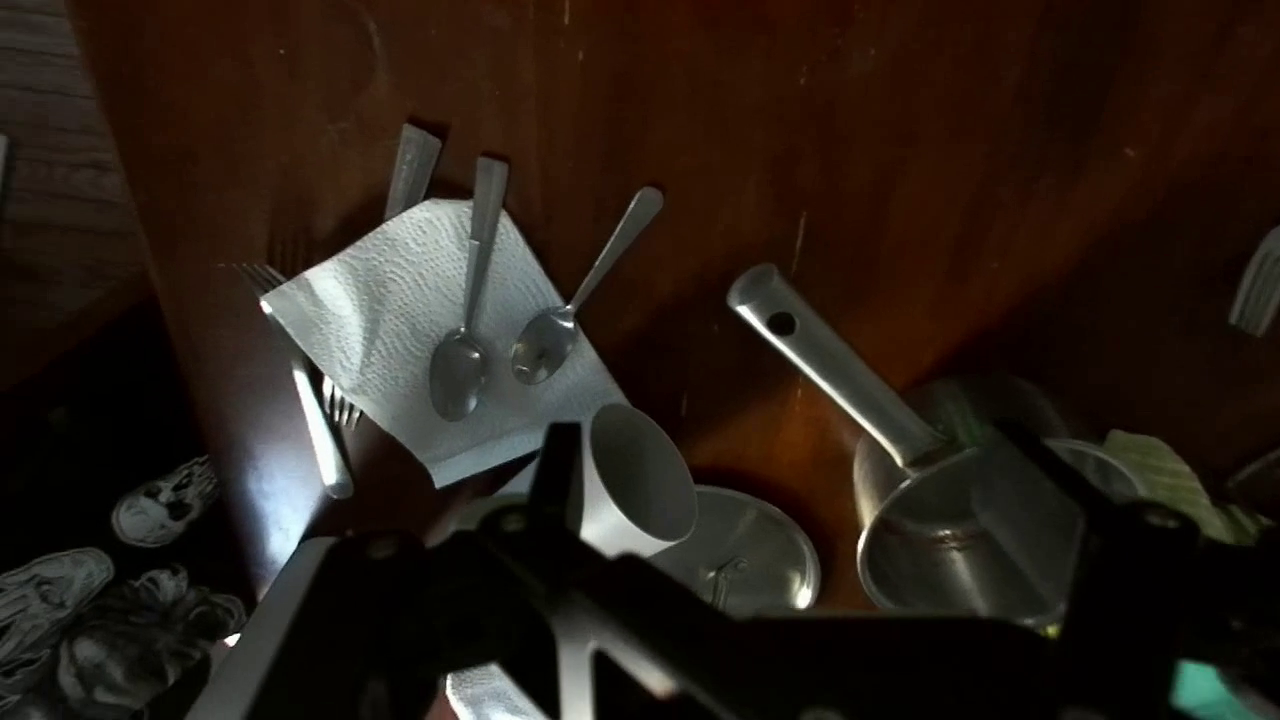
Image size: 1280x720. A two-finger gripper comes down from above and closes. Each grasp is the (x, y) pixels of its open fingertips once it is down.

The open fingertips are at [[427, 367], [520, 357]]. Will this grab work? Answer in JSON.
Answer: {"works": false, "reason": "finger_hits_object"}

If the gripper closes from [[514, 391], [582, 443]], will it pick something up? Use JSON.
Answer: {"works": false, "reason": "misses"}

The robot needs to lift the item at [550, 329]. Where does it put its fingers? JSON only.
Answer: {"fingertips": [[498, 338], [594, 328]]}

